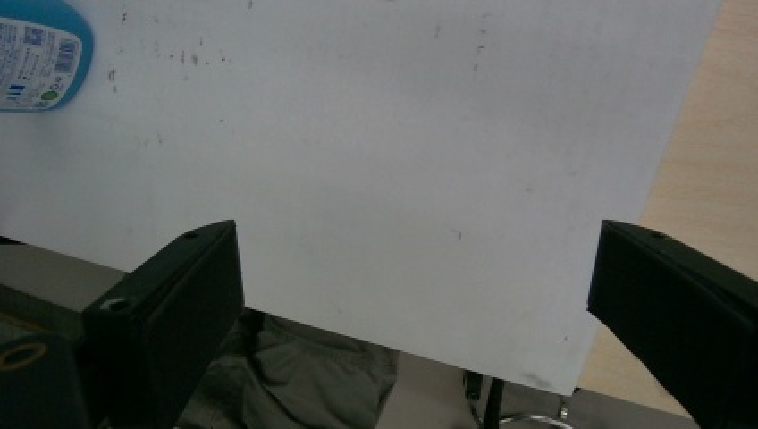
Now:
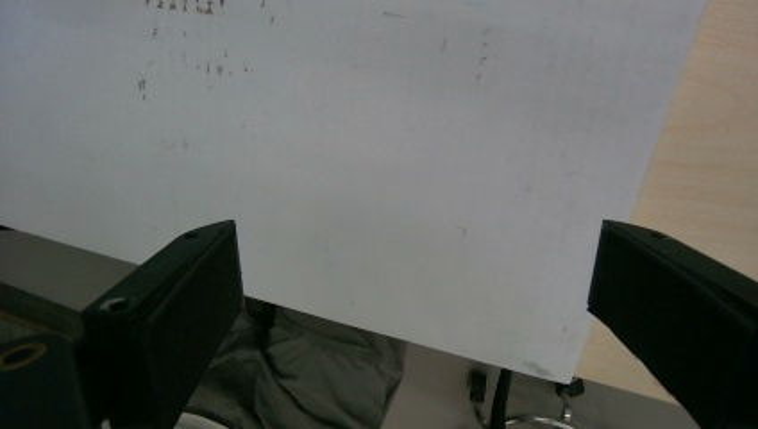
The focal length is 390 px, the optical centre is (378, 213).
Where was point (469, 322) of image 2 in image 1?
[465, 331]
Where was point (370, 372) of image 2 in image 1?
[363, 377]
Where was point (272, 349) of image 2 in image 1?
[260, 355]
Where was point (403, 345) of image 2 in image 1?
[395, 351]
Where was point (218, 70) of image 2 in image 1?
[194, 60]
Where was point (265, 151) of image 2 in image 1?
[245, 147]
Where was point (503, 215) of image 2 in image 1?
[501, 217]
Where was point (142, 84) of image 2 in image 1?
[111, 75]
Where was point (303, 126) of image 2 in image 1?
[285, 120]
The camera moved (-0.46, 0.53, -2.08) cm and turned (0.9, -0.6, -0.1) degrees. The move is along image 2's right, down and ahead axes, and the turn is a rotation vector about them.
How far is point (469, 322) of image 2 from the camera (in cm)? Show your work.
In image 1: (465, 331)
Lens distortion: small
Without the rotation = (465, 331) rotated by (-0.9, 0.6, 0.1) degrees = (470, 338)
Parallax in y = 338 - 322 = 16 px
Pixels from centre = 338 - 213 = 125 px
Depth = (focal length * move down - pixels from centre * move ahead) / parallax = (390 * 0.53 - 125 * (-2.08)) / 16 = (206.7 - (-260)) / 16 = 466.7 / 16 = 29.2 cm
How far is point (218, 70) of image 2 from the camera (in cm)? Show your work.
In image 1: (194, 60)
Lens distortion: small
Without the rotation = (194, 60) rotated by (-0.9, 0.6, 0.1) degrees = (200, 67)
Parallax in x = 200 - 218 = -18 px
Pixels from centre = 200 - 378 = -178 px
Depth = (focal length * move right - pixels from centre * move ahead) / parallax = (390 * (-0.46) - (-178) * (-2.08)) / (-18) = (-179.4 - 370.24) / (-18) = -549.64 / (-18) = 30.5 cm
